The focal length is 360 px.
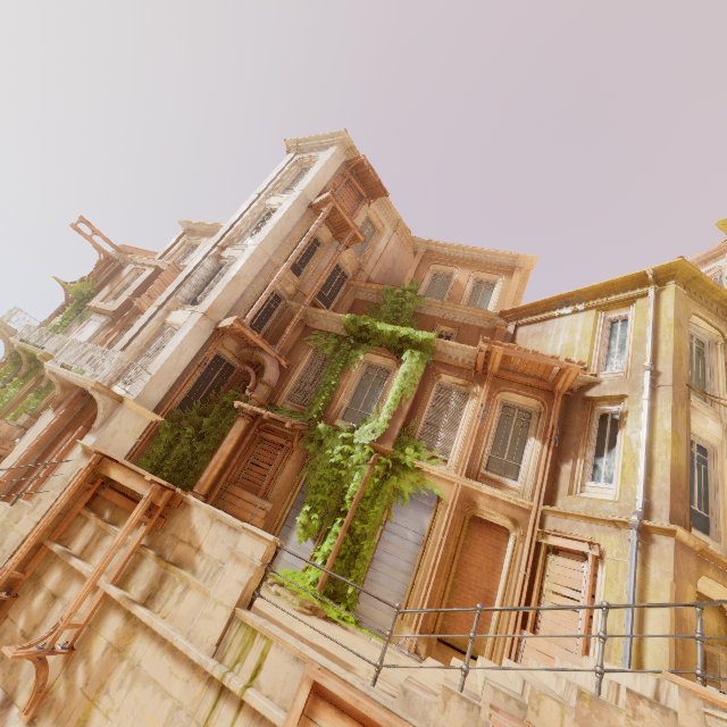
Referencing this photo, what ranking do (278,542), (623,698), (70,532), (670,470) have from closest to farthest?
(623,698) < (278,542) < (70,532) < (670,470)

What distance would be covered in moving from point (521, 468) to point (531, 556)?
2584mm

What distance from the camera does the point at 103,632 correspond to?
579 centimetres

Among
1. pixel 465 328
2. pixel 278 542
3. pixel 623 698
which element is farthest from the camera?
pixel 465 328

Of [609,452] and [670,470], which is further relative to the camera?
[609,452]

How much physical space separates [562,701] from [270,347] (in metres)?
11.9

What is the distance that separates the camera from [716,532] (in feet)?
29.9

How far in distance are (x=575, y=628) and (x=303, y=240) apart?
1499 cm

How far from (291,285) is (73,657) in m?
13.6

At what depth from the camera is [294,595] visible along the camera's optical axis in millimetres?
8602

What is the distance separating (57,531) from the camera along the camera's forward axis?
687cm

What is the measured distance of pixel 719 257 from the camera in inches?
814

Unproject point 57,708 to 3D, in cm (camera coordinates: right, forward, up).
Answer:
(-449, 534, -506)

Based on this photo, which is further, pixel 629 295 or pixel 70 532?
pixel 629 295

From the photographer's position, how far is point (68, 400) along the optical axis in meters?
12.6

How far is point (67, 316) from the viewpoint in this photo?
75.6 feet

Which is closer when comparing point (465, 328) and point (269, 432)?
point (269, 432)

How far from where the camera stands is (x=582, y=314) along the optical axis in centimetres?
1373

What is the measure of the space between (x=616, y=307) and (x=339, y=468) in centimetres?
1121

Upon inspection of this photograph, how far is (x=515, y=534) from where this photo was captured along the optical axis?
1029cm

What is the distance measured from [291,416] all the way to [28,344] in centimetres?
1862

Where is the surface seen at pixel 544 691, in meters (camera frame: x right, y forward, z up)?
(2.22, 4.45, -4.01)

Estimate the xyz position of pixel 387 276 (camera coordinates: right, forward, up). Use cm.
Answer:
(142, 2116, 506)
